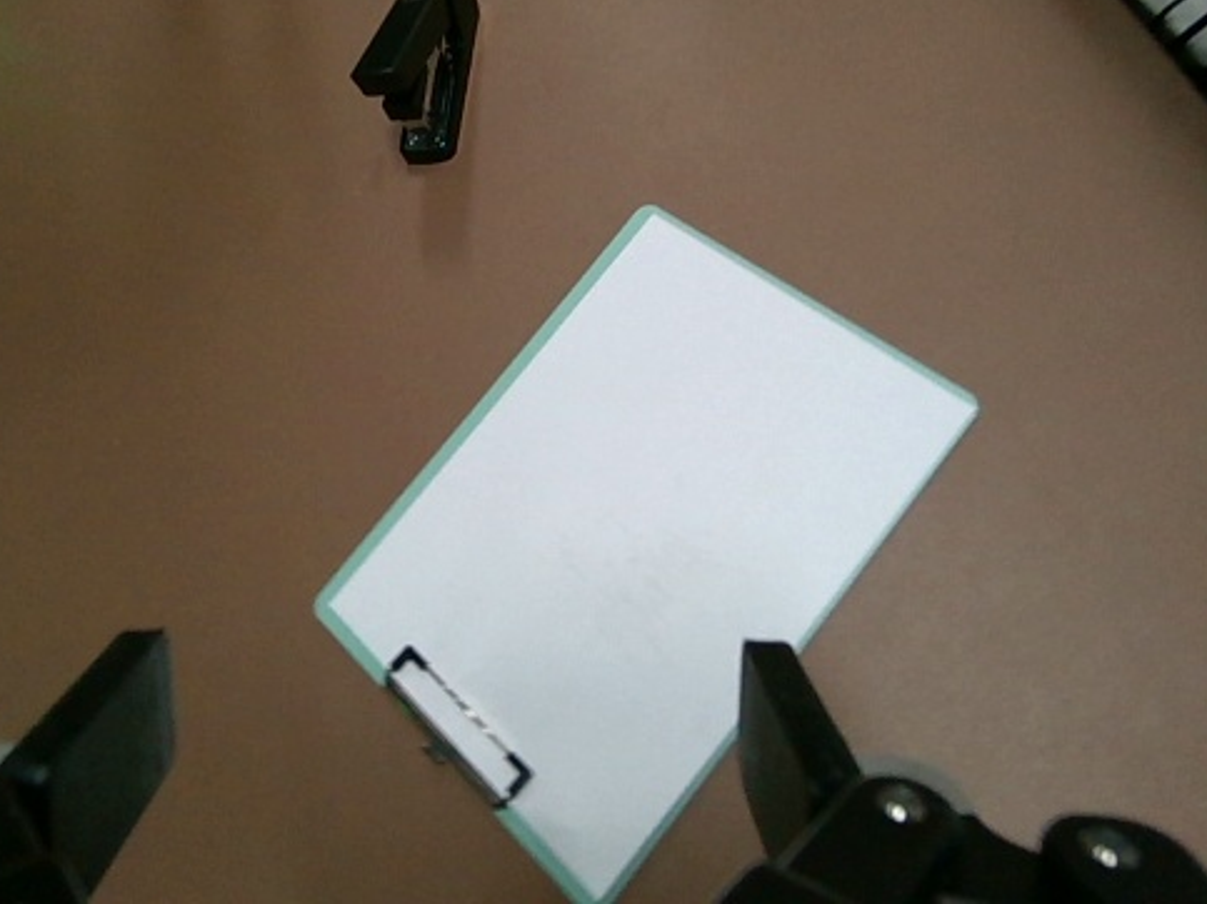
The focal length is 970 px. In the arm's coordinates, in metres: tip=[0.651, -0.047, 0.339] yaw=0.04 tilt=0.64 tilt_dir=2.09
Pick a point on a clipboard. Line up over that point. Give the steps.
Clipboard: pixel (668, 490)
Where the gripper would land: (741, 723)
Offset right in the image ≈ -0.025 m
Offset up in the image ≈ 0.115 m
Image right, in the arm's axes = (cos(yaw), sin(yaw)) = (cos(0.04), sin(0.04)) = (0.999, 0.040)
Image up, in the arm's axes = (-sin(yaw), cos(yaw)) = (-0.040, 0.999)
Move = offset right × image right + offset up × image up = -0.025 × (0.999, 0.040) + 0.115 × (-0.040, 0.999) = (-0.030, 0.114) m
New position = tip + move = (0.651, -0.047) + (-0.030, 0.114) = (0.621, 0.067) m
Distance to move = √((-0.030)² + 0.114²) = 0.118 m
Lined up before moving (within 0.02 m)? 0.118 ≥ 0.02, so no
